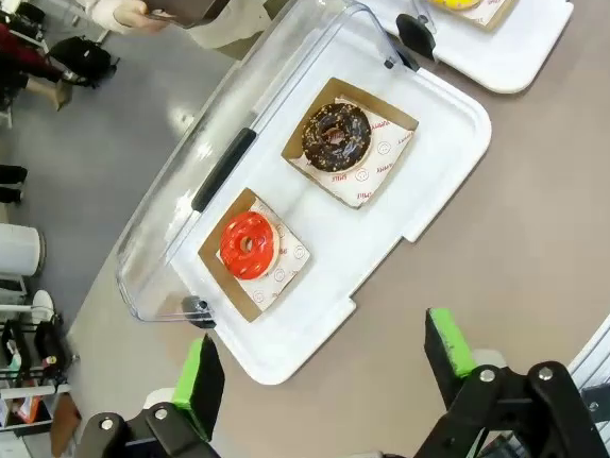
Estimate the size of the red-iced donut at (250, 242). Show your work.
Actual size ~ 8.8 cm
Opposite edges: (226, 268), (270, 224)
Size in the image = sqrt((270 - 226)**2 + (268 - 224)**2) = 62 px
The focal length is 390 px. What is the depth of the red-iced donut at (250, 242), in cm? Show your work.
Depth = focal length * actual size / size in the image = 390 * 8.8 / 62 = 55.4 cm
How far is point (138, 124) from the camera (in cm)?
215.4
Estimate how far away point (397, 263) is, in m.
0.448
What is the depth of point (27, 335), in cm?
212.7
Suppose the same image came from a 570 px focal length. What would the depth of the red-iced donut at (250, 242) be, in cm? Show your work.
Depth = focal length * actual size / size in the image = 570 * 8.8 / 62 = 80.9 cm
